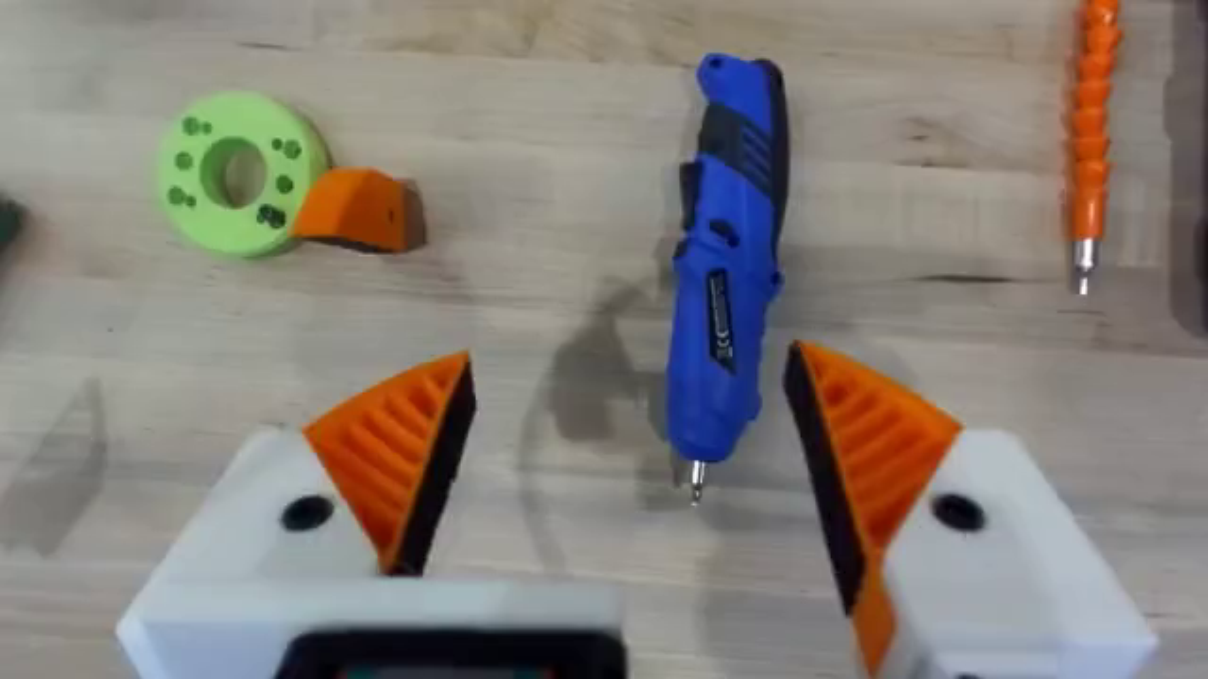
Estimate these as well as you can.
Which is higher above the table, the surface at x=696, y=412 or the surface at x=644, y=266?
surface at x=696, y=412

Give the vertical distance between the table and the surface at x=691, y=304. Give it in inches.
1.5

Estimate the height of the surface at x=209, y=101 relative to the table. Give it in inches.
0.8

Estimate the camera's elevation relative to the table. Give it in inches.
15.1

